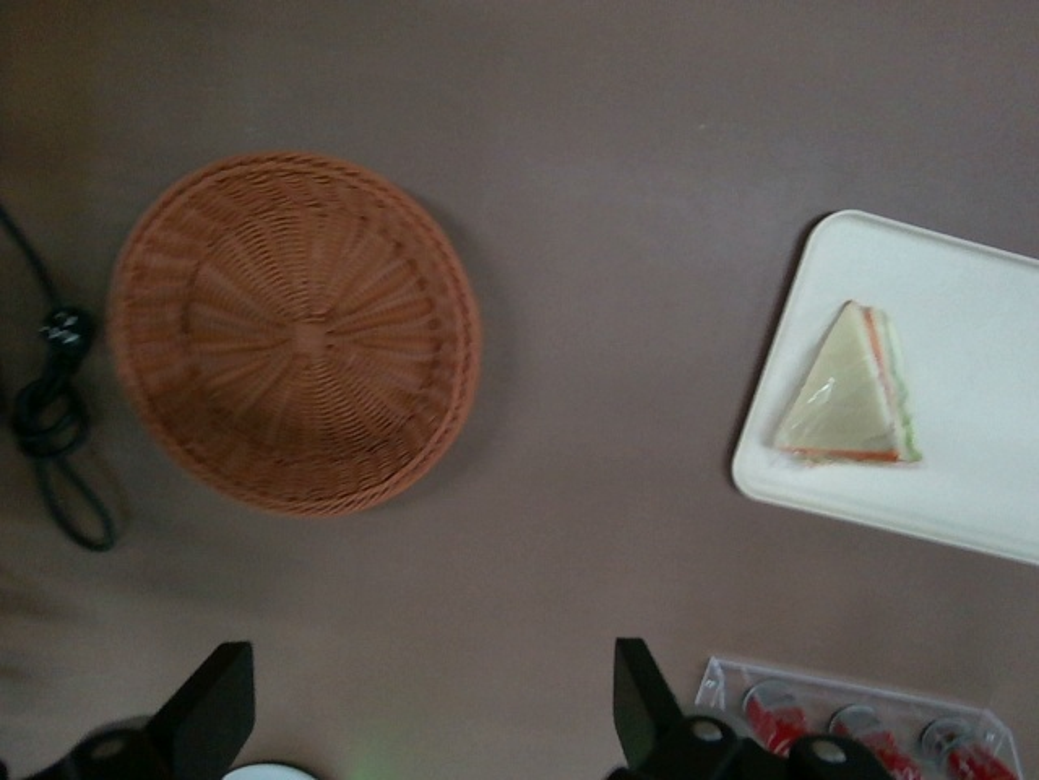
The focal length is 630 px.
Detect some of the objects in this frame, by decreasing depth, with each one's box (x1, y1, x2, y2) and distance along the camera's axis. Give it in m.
1. red soda can: [744, 679, 808, 757]; 0.610 m
2. triangular sandwich: [774, 301, 920, 463]; 0.571 m
3. black coiled cable: [0, 203, 117, 551]; 0.562 m
4. white rectangular tray: [732, 211, 1039, 562]; 0.556 m
5. brown wicker basket: [109, 153, 481, 515]; 0.540 m

